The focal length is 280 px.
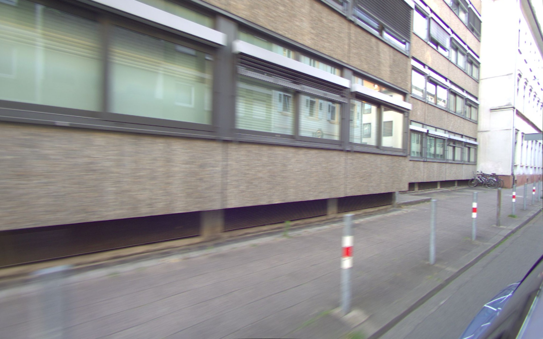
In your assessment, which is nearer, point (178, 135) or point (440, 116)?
point (178, 135)

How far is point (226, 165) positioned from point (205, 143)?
1.69ft

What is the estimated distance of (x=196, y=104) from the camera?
4.45m

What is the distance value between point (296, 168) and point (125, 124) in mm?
3213

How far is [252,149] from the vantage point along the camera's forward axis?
4.92 m

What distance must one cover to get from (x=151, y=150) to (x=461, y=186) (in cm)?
2076

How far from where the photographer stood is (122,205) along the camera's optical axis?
359 centimetres

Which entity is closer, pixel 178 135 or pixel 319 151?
pixel 178 135

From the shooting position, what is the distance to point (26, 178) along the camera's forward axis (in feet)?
9.77

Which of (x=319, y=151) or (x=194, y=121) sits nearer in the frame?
(x=194, y=121)

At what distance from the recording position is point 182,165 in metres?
4.10

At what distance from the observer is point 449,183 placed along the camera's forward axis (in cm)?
1848

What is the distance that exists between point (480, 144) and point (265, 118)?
2297cm

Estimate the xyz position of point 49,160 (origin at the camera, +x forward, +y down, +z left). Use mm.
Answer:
(3086, -60, 2404)

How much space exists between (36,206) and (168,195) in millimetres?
1450

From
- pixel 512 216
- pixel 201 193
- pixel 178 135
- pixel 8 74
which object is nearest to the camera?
pixel 8 74

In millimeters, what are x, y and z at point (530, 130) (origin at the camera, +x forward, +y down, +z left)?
(25022, -3082, -23438)

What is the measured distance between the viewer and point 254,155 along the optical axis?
4.95m

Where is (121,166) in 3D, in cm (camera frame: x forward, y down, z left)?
(357, 1, 187)

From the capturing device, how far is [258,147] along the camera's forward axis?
501 centimetres

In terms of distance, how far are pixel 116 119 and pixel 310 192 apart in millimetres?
3839

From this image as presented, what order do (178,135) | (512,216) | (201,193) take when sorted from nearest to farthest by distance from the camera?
1. (178,135)
2. (201,193)
3. (512,216)

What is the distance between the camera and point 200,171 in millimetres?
4305
